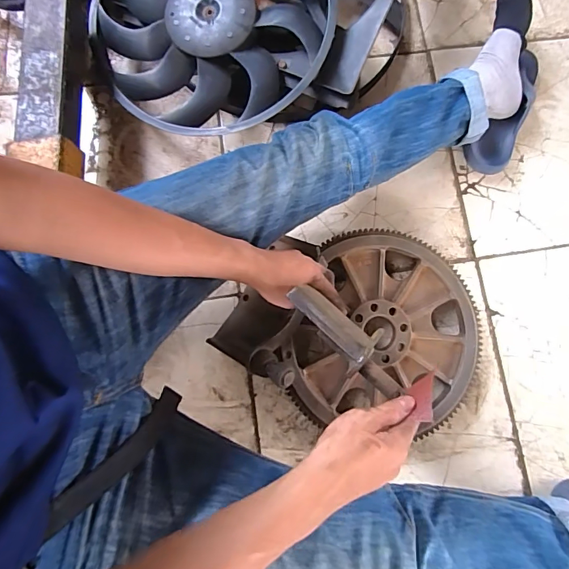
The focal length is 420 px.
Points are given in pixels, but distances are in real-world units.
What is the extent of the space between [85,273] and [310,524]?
0.30 m

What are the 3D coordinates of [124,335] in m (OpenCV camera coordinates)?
(-0.161, 0.047, 0.455)

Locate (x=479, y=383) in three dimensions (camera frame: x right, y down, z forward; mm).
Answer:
(317, 155, 695)

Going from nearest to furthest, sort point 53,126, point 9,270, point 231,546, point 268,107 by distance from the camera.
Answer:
point 231,546, point 9,270, point 53,126, point 268,107

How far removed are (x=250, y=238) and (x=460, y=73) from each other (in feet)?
1.47

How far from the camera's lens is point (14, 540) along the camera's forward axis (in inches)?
14.66

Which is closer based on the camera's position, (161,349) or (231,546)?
(231,546)

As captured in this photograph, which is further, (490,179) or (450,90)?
(490,179)

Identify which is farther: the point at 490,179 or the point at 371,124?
the point at 490,179

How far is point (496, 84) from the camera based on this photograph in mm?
643

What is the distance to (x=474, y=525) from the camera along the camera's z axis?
0.57 metres

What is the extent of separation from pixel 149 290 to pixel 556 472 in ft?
2.23

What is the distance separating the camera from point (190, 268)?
0.46 meters

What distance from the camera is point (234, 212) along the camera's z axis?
49.0 centimetres

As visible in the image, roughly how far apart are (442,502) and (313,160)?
1.523 ft

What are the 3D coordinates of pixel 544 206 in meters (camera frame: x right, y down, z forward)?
(0.469, -0.144, 0.719)

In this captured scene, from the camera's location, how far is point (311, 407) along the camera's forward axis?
65.5cm

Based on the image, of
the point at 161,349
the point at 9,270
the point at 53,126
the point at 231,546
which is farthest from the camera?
the point at 161,349

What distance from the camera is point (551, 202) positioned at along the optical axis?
718 millimetres

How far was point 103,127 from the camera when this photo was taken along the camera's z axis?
2.395 ft

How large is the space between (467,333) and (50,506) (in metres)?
0.56

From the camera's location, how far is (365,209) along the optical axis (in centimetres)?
72.5

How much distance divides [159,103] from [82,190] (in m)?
0.43
